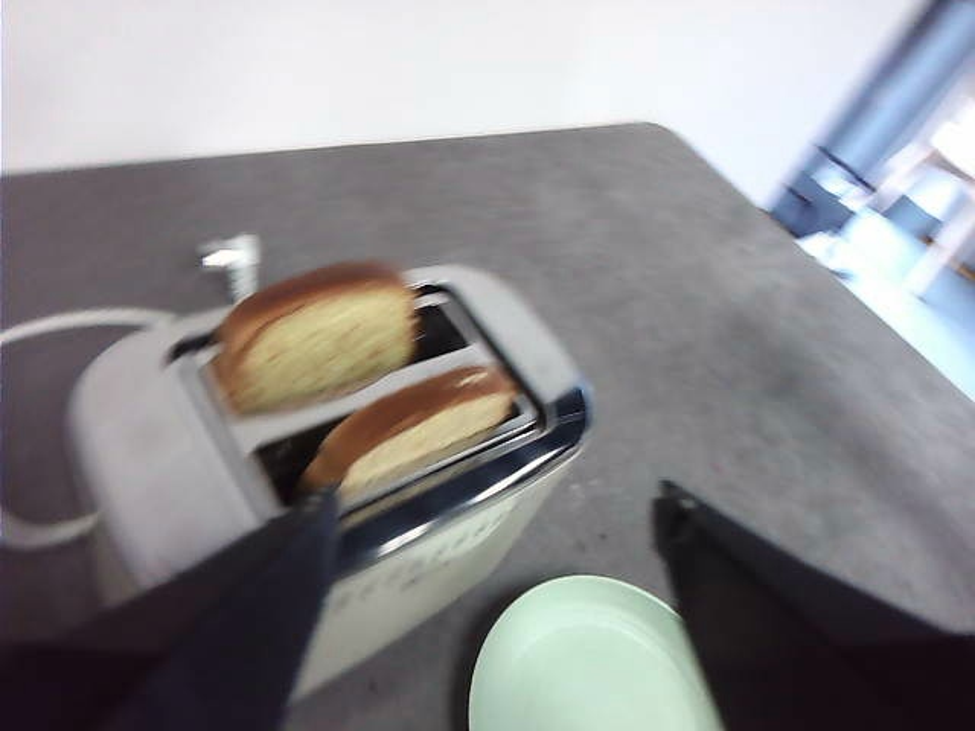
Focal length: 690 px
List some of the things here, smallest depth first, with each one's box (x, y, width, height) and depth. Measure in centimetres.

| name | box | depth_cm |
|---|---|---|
| bread slice | [302, 367, 214, 133] | 29.2 |
| silver toaster | [69, 267, 522, 429] | 29.4 |
| bread slice | [213, 262, 203, 151] | 33.7 |
| light green plate | [469, 576, 252, 155] | 48.4 |

